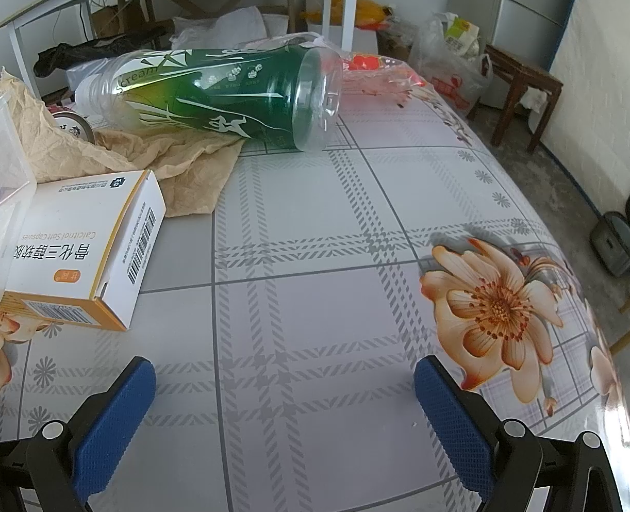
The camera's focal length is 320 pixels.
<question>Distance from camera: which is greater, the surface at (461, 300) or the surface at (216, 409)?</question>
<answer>the surface at (461, 300)</answer>
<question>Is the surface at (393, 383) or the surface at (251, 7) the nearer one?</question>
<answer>the surface at (393, 383)</answer>
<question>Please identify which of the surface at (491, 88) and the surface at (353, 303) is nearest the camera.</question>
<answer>the surface at (353, 303)</answer>
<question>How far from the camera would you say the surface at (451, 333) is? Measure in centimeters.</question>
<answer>13.0cm</answer>
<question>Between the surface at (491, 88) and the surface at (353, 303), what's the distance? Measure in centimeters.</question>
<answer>186.1cm</answer>
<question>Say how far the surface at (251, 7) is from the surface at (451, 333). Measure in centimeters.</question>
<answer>150.1cm</answer>
